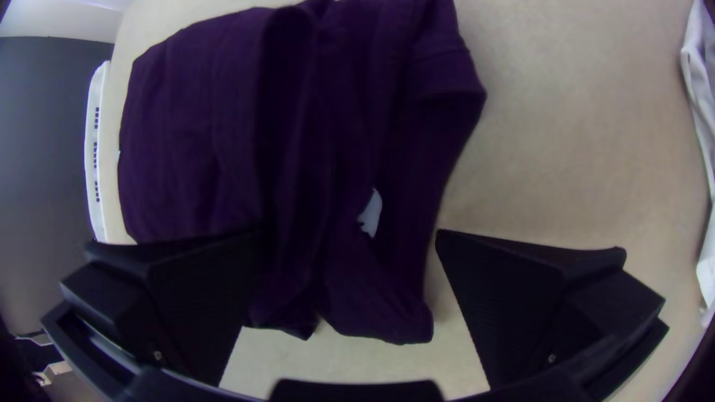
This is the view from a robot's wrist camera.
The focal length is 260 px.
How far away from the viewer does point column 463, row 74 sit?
0.088 m

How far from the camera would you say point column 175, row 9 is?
0.210 m

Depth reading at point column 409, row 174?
0.121 m

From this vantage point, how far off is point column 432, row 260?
0.132 m

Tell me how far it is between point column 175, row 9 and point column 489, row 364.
0.413 m

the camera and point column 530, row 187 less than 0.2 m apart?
yes

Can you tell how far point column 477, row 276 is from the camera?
0.073 m

